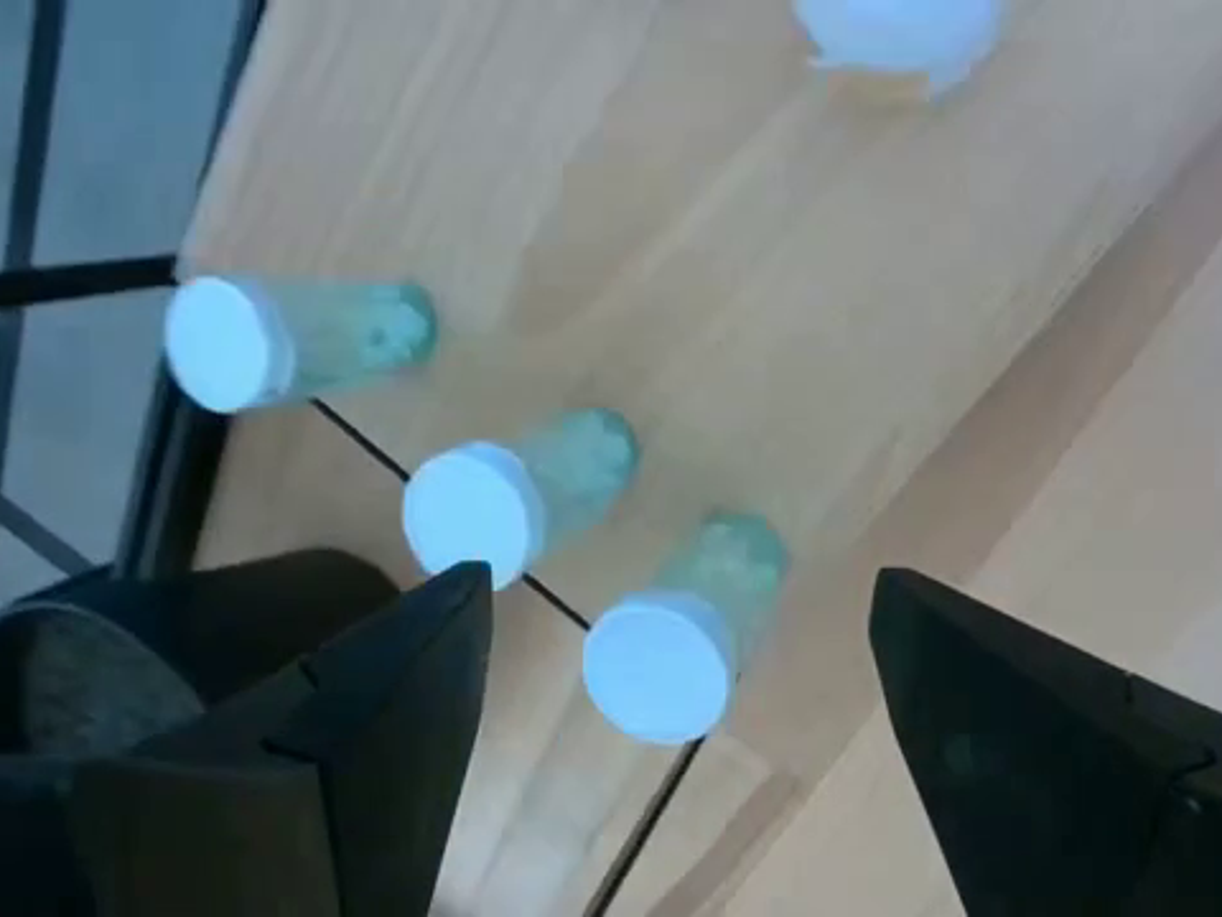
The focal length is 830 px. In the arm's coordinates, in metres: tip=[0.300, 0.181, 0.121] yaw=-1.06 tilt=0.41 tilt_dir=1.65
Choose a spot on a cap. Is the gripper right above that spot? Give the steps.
Cap: at (658, 653)
Going straight down, the gripper lands at: (793, 488)
Error right in the picture: about -0.012 m
Error up in the picture: about -0.017 m
Picture right, in the arm's axes = (cos(yaw), sin(yaw)) = (cos(-1.06), sin(-1.06)) = (0.489, -0.872)
Picture up, in the arm's axes = (-sin(yaw), cos(yaw)) = (0.872, 0.489)
Move = error right * picture right + error up * picture up = -0.012 * (0.489, -0.872) + (-0.017) * (0.872, 0.489) = (-0.021, 0.002) m
Target = tip + move = (0.300, 0.181) + (-0.021, 0.002) = (0.279, 0.183) m
Length of the move = sqrt((-0.021)^2 + 0.002^2) = 0.021 m
Lined up (within 0.02 m)? 0.021 >= 0.02, so no
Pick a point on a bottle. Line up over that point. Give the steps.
Bottle: at (273, 342)
Going straight down, the gripper lands at: (793, 488)
Error right in the picture: about -0.089 m
Error up in the picture: about 0.034 m
Picture right, in the arm's axes = (cos(yaw), sin(yaw)) = (cos(-1.06), sin(-1.06)) = (0.489, -0.872)
Picture up, in the arm's axes = (-sin(yaw), cos(yaw)) = (0.872, 0.489)
Move = error right * picture right + error up * picture up = -0.089 * (0.489, -0.872) + 0.034 * (0.872, 0.489) = (-0.014, 0.094) m
Target = tip + move = (0.300, 0.181) + (-0.014, 0.094) = (0.286, 0.275) m
Length of the move = sqrt((-0.014)^2 + 0.094^2) = 0.095 m
Already lined up (within 0.02 m)? 0.095 >= 0.02, so no
